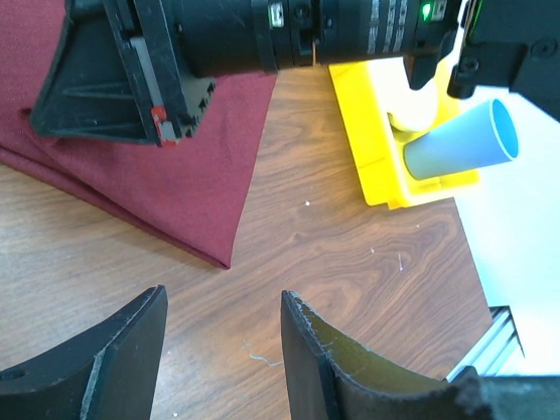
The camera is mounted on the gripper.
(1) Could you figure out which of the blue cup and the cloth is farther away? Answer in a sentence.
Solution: Comparing the blue cup with the cloth, the object at greater depth is the blue cup.
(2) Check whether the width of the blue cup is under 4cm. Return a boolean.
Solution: false
